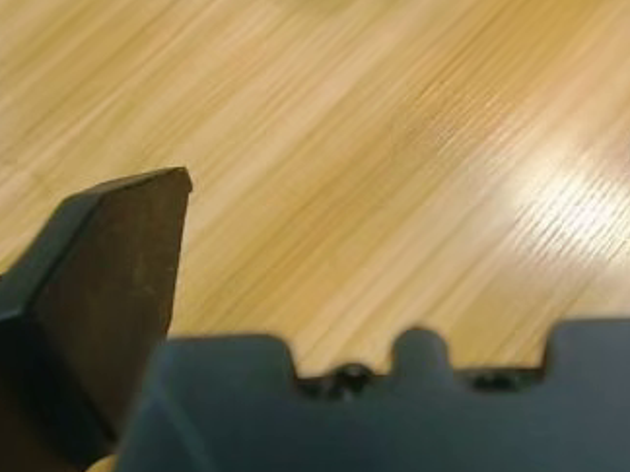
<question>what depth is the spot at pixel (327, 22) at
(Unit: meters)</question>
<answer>about 0.334 m</answer>
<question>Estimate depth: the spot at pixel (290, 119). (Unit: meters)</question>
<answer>about 0.325 m</answer>
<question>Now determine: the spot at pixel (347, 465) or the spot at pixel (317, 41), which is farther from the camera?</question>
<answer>the spot at pixel (317, 41)</answer>
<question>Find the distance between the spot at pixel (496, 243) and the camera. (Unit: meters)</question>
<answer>about 0.298 m</answer>
